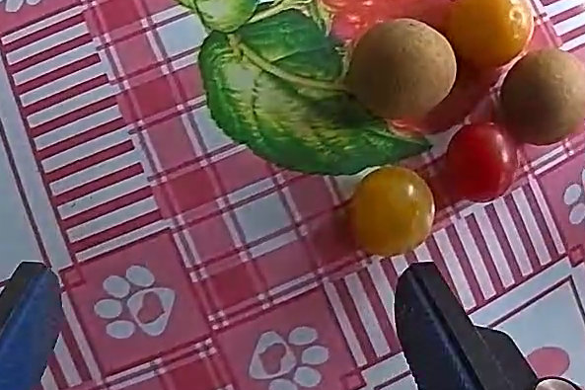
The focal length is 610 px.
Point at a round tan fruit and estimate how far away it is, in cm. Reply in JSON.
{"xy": [404, 64], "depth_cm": 13.9}
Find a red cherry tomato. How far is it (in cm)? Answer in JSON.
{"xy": [480, 157], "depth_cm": 14.0}
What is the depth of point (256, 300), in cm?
14.5
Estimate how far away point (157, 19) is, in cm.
16.3
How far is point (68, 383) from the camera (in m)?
0.14
